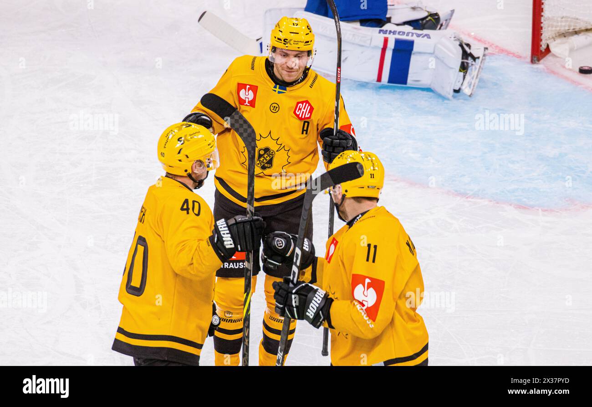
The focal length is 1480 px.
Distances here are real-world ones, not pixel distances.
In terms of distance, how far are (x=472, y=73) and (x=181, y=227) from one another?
25.2ft

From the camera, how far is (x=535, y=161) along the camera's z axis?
1052 cm

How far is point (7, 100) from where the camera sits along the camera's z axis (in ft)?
38.2

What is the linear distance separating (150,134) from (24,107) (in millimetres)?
1213

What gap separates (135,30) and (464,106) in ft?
12.2

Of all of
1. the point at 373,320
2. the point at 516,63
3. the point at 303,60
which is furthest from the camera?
the point at 516,63

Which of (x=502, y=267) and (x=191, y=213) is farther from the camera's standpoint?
(x=502, y=267)

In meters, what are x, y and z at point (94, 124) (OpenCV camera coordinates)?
(-1.51, -0.59, 11.09)

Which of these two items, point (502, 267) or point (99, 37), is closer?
point (502, 267)

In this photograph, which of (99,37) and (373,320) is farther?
(99,37)

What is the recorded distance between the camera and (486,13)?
49.1 ft

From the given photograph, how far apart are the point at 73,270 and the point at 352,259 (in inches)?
140

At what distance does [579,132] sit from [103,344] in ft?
17.4

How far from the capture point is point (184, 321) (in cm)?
520

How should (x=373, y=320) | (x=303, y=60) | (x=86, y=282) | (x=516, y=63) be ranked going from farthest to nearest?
(x=516, y=63)
(x=86, y=282)
(x=303, y=60)
(x=373, y=320)

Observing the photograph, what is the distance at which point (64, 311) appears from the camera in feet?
24.5

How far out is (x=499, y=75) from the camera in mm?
13055

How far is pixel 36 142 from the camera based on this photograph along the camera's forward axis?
1060cm

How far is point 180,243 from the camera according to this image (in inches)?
193

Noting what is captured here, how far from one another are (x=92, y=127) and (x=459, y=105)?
304 cm

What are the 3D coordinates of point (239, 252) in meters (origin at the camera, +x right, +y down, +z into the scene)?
(-0.24, 0.21, 6.39)

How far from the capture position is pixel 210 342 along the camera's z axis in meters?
7.31

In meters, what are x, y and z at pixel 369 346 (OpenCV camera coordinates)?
(0.25, 0.47, 4.93)
